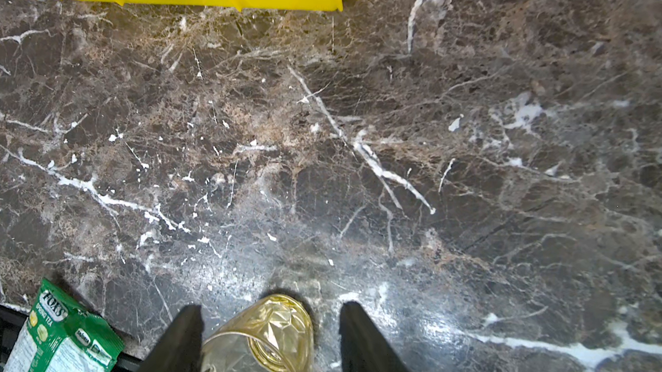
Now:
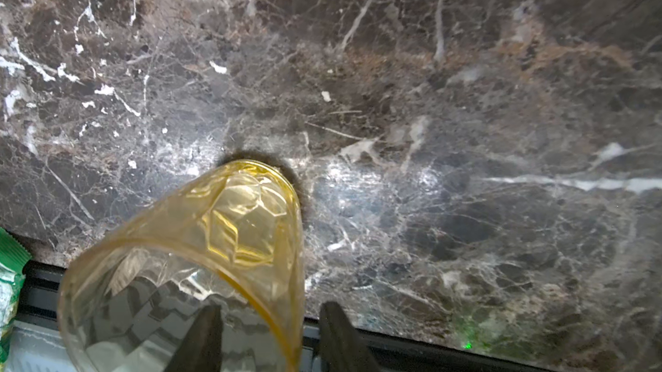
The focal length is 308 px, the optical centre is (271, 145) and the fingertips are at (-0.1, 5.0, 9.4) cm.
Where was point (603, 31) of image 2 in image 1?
[471, 249]
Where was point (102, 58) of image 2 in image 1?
[206, 222]
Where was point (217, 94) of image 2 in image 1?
[269, 252]
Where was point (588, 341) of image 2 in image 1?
out of view
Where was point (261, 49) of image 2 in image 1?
[296, 231]
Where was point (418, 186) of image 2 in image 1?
[386, 327]
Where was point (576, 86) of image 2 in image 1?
[464, 276]
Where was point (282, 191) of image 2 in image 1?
[303, 319]
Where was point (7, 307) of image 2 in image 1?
out of view
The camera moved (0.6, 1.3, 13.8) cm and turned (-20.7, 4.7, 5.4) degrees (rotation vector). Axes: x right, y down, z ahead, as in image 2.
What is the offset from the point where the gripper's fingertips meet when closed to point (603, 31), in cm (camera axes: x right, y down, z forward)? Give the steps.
Match in image 1: (471, 249)
Lens distortion: small
Corrected for the turn = (471, 249) rotated by (20.7, -4.7, -5.4) degrees = (433, 116)
Disparity in x = 433 - 603 = -170 px
Pixels from centre = 433 - 271 = 162 px
Depth = (focal length * move right - pixels from centre * move ahead) / disparity = (308 * 0.6 - 162 * 13.8) / (-170) = (184.8 - 2235.6) / (-170) = -2050.8 / (-170) = 12.1 cm
Right of the camera ~ 13.1 cm
Down from the camera ~ -4.2 cm
Offset = (right, down, depth) - fingertips = (13.1, -4.2, 12.1) - (-0.1, 5.0, 9.4) = (13.2, -9.2, 2.7) cm
Is that point where the fingertips would close? no
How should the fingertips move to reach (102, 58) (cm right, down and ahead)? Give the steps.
Match in image 1: (206, 222)
Lens distortion: small
Corrected for the turn = (206, 222) rotated by (20.7, -4.7, -5.4) degrees = (183, 116)
Disparity in x = 183 - 102 = 81 px
Pixels from centre = 183 - 271 = -88 px
Depth = (focal length * move right - pixels from centre * move ahead) / disparity = (308 * 0.6 - (-88) * 13.8) / 81 = (184.8 - (-1214.4)) / 81 = 1399.2 / 81 = 17.3 cm
Right of the camera ~ -9.5 cm
Down from the camera ~ -4.5 cm
Offset = (right, down, depth) - fingertips = (-9.5, -4.5, 17.3) - (-0.1, 5.0, 9.4) = (-9.4, -9.5, 7.9) cm
Is that point where the fingertips would close? no
